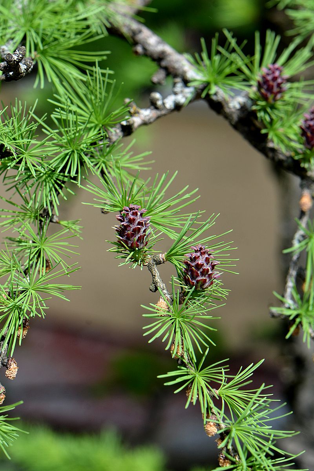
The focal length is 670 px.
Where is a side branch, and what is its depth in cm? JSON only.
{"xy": [154, 109], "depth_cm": 23.1}
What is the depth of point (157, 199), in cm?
19.5
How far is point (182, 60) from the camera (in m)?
0.25
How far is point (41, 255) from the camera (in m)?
0.20
